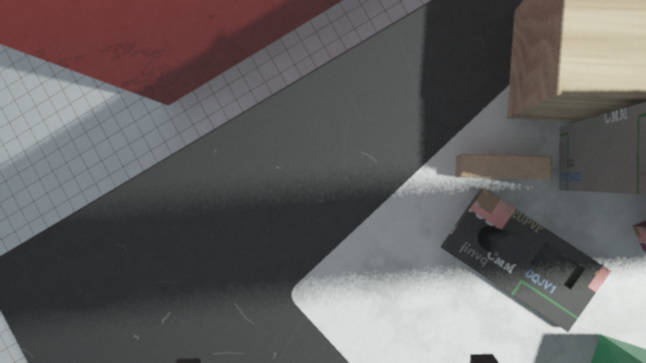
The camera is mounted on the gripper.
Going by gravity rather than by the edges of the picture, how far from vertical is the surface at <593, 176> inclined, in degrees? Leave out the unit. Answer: 0
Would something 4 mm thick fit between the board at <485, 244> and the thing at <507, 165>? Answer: yep
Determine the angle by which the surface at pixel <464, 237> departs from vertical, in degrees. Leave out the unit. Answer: 90
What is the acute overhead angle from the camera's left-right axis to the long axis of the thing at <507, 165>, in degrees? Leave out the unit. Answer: 2
